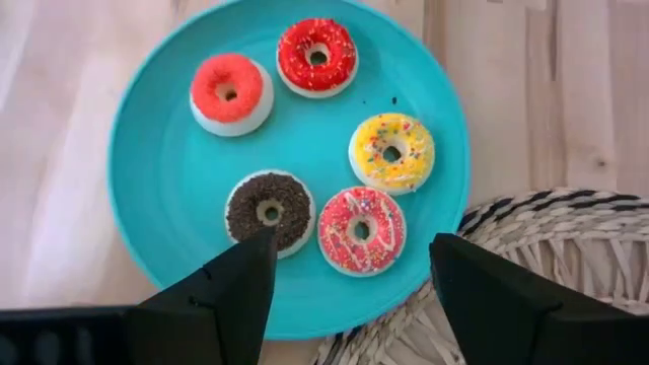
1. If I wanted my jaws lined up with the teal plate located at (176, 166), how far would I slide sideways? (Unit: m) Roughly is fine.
Laterally, the teal plate lies away from the gripper tips by 0.10 meters left.
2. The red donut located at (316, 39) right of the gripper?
No
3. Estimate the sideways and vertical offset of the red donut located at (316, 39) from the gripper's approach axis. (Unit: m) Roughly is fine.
To line the gripper up with the red donut located at (316, 39) in its own frame, it should move 0.02 meters left and 0.07 meters up.
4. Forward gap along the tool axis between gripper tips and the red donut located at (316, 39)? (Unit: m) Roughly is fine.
Only counting the approach direction, the red donut located at (316, 39) is forward of the fingertip plane by 0.12 meters.
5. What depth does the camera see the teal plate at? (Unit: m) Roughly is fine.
Measured from the camera, the teal plate is 0.20 meters away.
